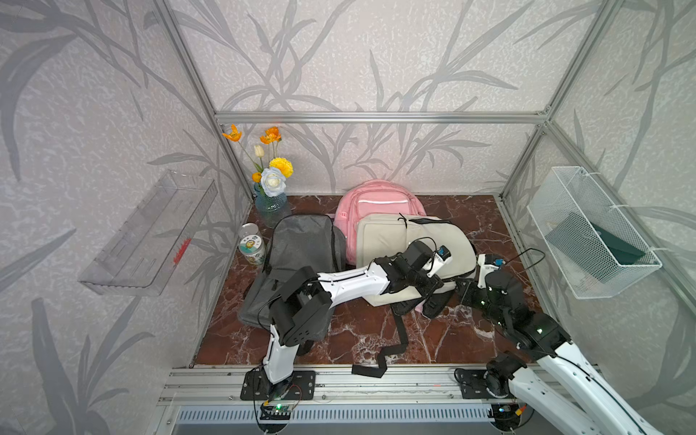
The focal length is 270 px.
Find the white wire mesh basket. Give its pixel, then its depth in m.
(580, 229), 0.679 m
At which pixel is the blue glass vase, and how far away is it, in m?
(265, 203), 1.035 m
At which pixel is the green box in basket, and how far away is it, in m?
(598, 249), 0.634 m
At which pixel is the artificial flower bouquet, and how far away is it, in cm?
(272, 174), 82.0 cm
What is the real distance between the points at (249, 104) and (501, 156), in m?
1.004
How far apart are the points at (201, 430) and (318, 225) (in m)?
0.658
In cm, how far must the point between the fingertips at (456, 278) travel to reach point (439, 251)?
10.7
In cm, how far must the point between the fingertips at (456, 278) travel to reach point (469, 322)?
20.6
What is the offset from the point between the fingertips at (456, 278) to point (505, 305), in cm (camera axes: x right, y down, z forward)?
3.1, 0.7, -21.4
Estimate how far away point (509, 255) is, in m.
1.042
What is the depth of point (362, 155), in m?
1.117
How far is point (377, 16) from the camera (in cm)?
75.5
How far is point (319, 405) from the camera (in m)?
0.731
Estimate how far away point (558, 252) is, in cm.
79.1
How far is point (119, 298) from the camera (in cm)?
62.6
